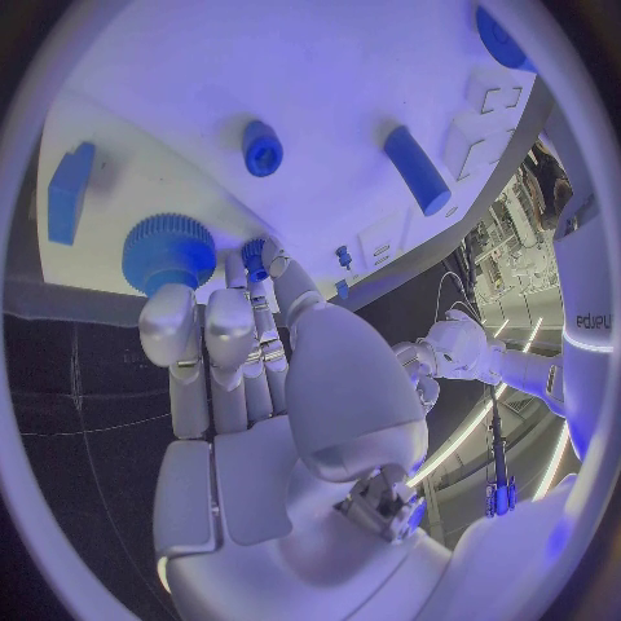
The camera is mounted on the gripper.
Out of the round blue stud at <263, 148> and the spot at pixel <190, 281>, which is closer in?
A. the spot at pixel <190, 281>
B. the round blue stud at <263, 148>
B. the round blue stud at <263, 148>

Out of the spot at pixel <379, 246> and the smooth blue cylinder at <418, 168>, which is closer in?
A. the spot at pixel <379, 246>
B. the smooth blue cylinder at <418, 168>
B. the smooth blue cylinder at <418, 168>

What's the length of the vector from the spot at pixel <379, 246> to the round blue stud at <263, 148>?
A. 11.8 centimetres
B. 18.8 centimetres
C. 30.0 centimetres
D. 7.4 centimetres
B. 18.8 centimetres

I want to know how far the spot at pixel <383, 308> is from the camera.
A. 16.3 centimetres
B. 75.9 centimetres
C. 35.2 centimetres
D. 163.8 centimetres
B. 75.9 centimetres

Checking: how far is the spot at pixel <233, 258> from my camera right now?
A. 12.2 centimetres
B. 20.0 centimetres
A. 12.2 centimetres

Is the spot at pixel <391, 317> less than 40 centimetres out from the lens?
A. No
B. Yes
A. No

